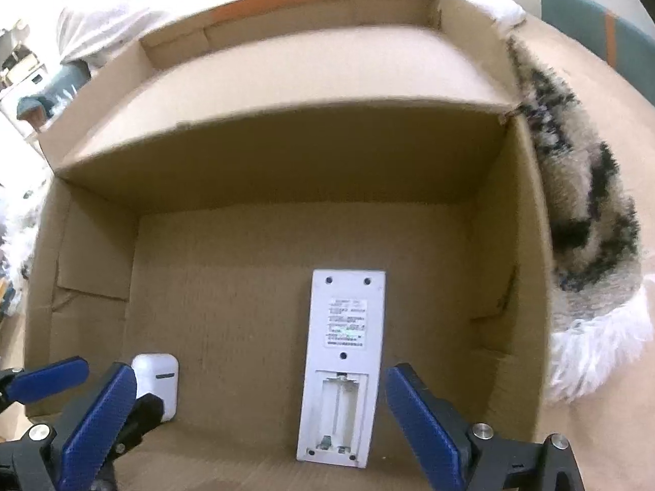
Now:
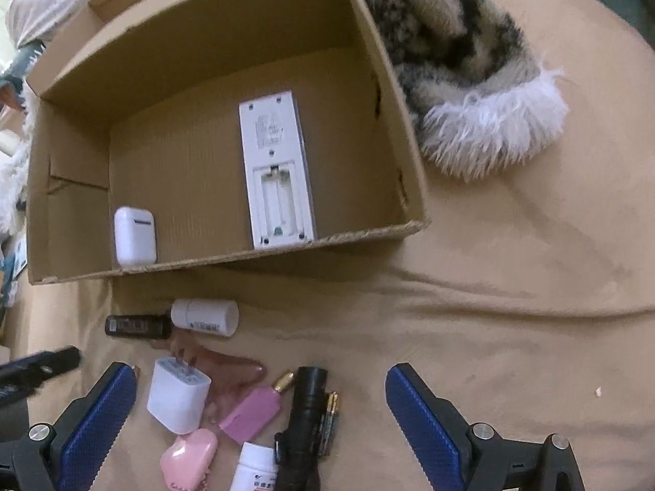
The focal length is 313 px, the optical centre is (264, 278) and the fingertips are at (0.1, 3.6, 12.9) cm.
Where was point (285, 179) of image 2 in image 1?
[351, 388]
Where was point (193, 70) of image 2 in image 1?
[260, 190]
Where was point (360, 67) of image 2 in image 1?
[478, 247]
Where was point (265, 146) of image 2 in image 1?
[337, 343]
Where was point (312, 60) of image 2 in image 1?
[414, 218]
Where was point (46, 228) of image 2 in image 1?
[46, 356]
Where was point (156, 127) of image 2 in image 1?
[197, 245]
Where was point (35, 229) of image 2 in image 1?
[33, 356]
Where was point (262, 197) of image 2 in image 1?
[319, 403]
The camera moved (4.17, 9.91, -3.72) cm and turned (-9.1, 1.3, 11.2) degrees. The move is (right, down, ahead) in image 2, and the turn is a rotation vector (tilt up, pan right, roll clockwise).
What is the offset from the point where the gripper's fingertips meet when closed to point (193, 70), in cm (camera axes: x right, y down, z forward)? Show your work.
Same point in image 1: (260, 190)
Lens distortion: too large to triangulate
Depth by eye ≈ 23.3 cm
Right of the camera ≈ -6.4 cm
Down from the camera ≈ -18.9 cm
From the fingertips = (right, down, depth) − fingertips = (-6.4, -18.9, 23.3) − (0.1, 3.6, 12.9) = (-6.5, -22.5, 10.4) cm
Between the fingers? no
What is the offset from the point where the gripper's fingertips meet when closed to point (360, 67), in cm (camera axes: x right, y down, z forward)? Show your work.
Same point in image 1: (478, 247)
Lens distortion: noticeable, but triangulation still works here
Without the rotation = (478, 247) rotated by (9.1, -1.3, -11.2) degrees = (461, 155)
Disparity in x = 461 − 360 = 101 px
Pixels from centre = 461 − 264 = 197 px
Depth = (focal length × move right − pixels from centre × move ahead) ÷ disparity = (313 × 4.17 − 197 × (-3.72)) ÷ 101 = (1305.21 − (-732.84)) ÷ 101 = 2038.05 ÷ 101 = 20.2 cm
Right of the camera ≈ 7.8 cm
Down from the camera ≈ -17.1 cm
From the fingertips = (right, down, depth) − fingertips = (7.8, -17.1, 20.2) − (0.1, 3.6, 12.9) = (7.7, -20.7, 7.3) cm
Between the fingers? no
